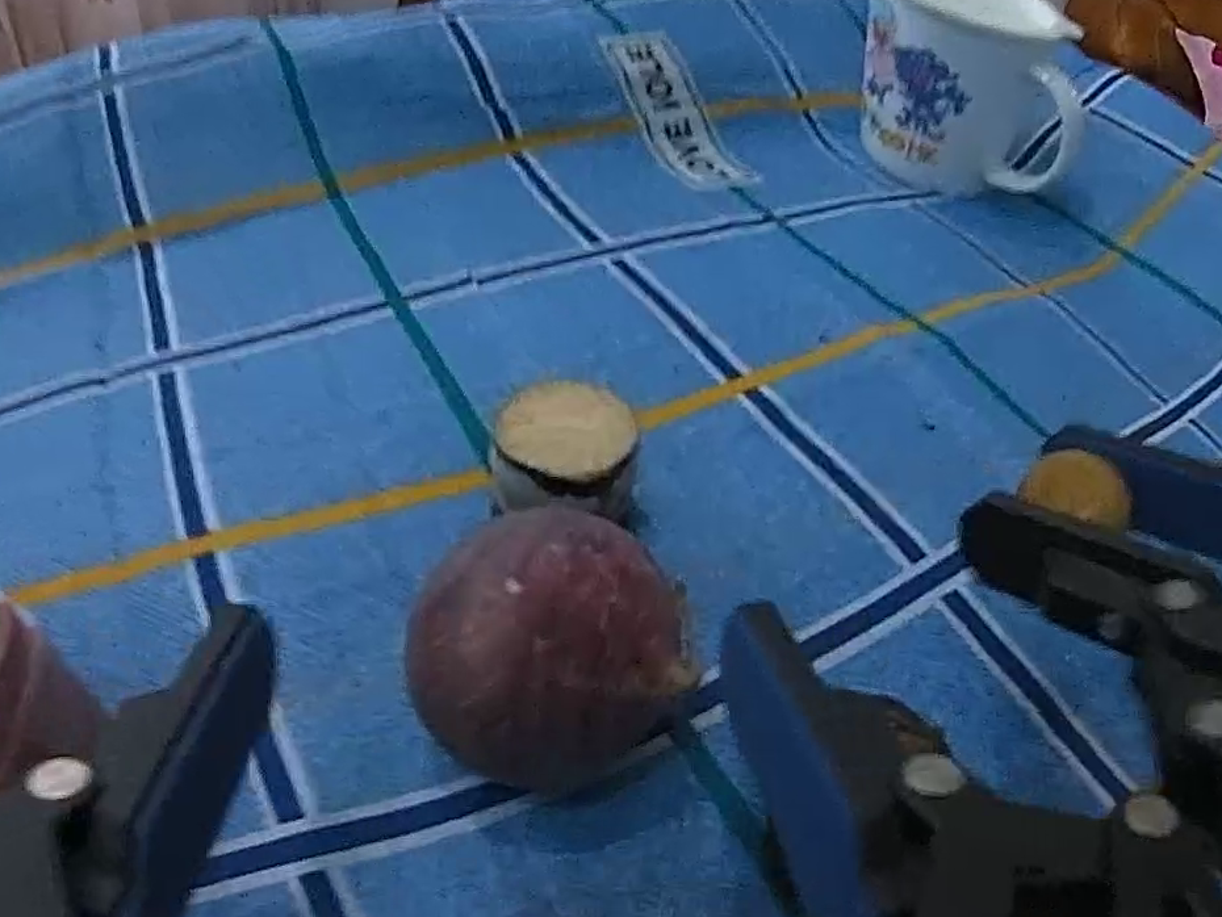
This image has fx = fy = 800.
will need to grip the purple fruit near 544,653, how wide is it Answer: 1.9 in
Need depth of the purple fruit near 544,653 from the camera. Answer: 4.7 in
